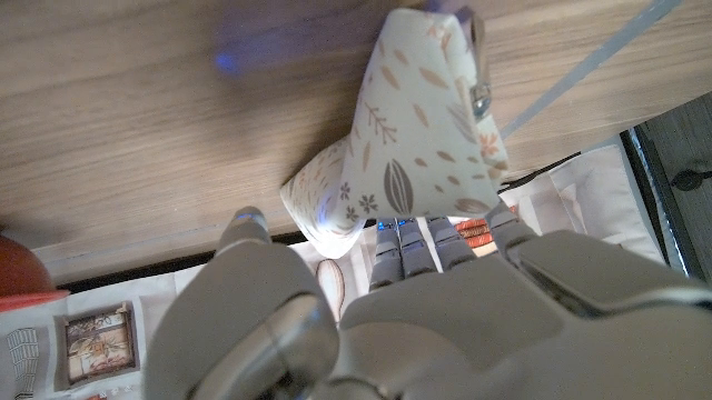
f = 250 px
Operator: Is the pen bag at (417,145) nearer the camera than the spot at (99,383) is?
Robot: Yes.
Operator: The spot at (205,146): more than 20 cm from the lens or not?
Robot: No.
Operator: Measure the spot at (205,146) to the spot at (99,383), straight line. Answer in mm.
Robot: 694
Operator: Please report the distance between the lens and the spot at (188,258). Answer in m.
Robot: 0.538
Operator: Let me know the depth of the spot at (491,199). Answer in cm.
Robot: 8.9
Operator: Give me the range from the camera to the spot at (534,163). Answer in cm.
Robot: 40.3
